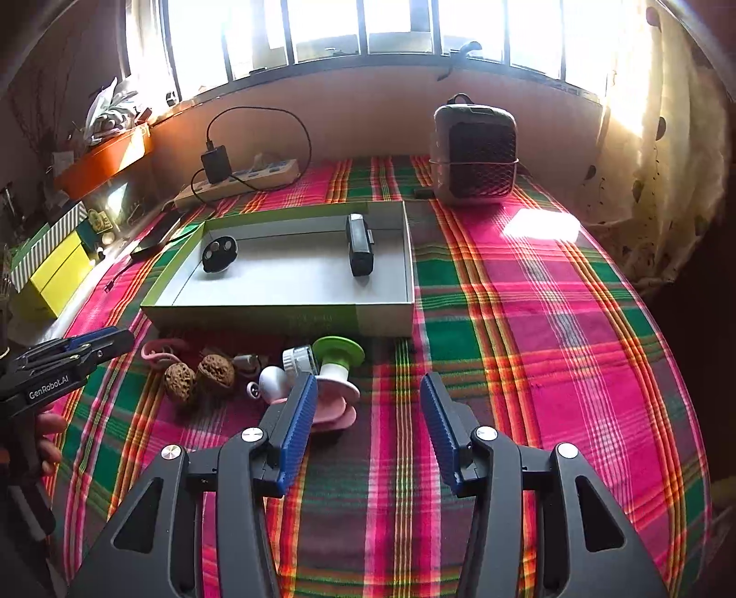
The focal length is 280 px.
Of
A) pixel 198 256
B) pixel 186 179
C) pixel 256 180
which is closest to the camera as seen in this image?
pixel 198 256

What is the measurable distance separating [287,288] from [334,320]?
0.08 m

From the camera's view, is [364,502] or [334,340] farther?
[334,340]

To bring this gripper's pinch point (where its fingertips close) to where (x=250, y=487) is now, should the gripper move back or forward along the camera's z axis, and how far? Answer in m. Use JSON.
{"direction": "back", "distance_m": 0.075}

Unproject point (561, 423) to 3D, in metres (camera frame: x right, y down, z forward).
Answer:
(0.127, 0.075, 0.141)

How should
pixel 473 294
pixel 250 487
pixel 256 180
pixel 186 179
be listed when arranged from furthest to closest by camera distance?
pixel 186 179, pixel 256 180, pixel 473 294, pixel 250 487

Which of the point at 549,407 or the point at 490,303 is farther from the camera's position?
the point at 490,303

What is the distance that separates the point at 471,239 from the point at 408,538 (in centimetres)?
27.4

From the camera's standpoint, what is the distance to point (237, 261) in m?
0.29

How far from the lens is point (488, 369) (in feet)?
0.58

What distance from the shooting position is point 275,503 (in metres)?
0.13

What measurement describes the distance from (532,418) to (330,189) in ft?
1.29

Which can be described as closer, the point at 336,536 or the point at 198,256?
the point at 336,536

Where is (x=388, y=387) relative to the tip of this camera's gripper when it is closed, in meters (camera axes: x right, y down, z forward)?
(0.014, 0.014, 0.048)

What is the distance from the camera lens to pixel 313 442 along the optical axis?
0.15 m

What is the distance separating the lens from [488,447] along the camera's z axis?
6.9 cm

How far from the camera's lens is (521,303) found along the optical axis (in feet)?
0.70

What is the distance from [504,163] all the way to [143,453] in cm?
46.6

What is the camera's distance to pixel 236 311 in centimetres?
19.0

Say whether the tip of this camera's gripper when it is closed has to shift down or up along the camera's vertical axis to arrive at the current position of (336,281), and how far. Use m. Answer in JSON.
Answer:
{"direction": "up", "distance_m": 0.060}

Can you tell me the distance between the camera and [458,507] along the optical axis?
0.391ft

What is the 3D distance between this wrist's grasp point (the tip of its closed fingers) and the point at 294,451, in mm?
57

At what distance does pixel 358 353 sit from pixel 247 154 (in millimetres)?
549

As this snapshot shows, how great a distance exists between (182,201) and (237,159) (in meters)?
0.15

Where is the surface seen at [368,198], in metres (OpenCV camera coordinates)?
(0.004, -0.152, 0.368)

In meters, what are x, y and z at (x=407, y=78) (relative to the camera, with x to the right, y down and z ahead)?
(0.077, -0.425, 0.391)

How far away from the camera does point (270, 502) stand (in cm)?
12.8
